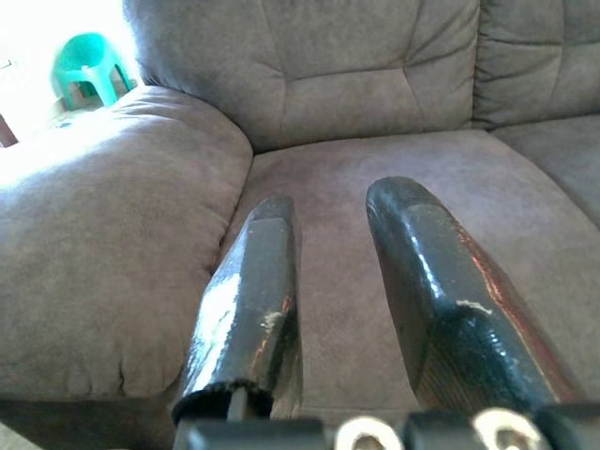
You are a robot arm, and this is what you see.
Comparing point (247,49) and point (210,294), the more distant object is point (247,49).
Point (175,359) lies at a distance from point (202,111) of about 46.0cm.
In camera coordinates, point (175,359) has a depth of 33.7cm.
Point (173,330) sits 33.8cm from the camera.
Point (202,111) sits 66.3cm from the camera.
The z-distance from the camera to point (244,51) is 66.4cm.
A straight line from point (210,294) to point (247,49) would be 68.2cm long.
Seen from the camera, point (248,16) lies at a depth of 65.5cm.
